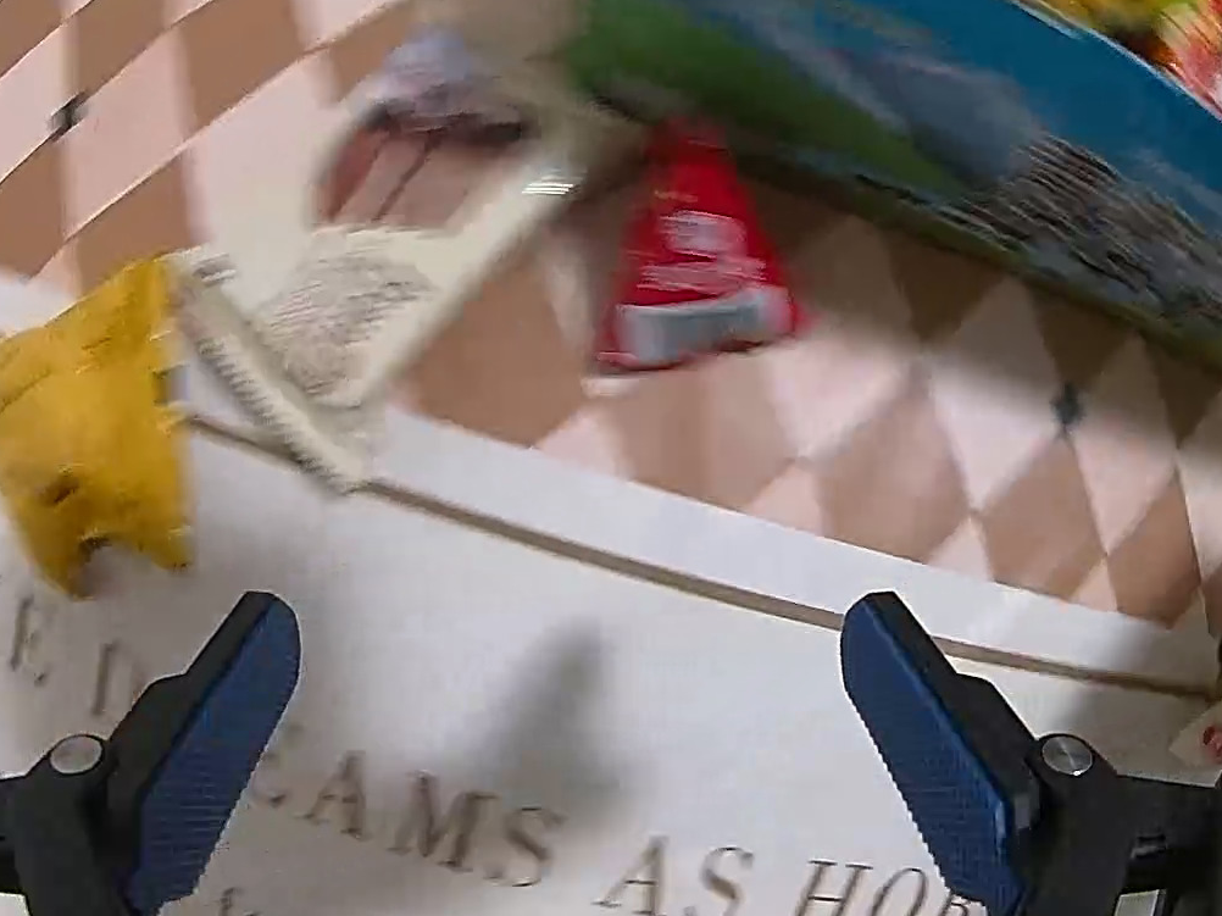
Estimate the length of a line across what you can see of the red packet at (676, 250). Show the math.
True size ~ 4.9 cm
Edge pixels: (656, 165), (702, 357)
Apparent size = sqrt((702 - 656)**2 + (357 - 165)**2) = 197 px
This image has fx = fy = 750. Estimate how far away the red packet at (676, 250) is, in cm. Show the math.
Depth = focal length * true size / apparent size = 750 * 4.9 / 197 = 18.7 cm
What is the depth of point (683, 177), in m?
0.172
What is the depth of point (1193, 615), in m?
0.192
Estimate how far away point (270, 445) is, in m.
0.191
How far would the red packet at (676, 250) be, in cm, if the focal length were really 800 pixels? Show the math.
Depth = focal length * true size / apparent size = 800 * 4.9 / 197 = 19.9 cm
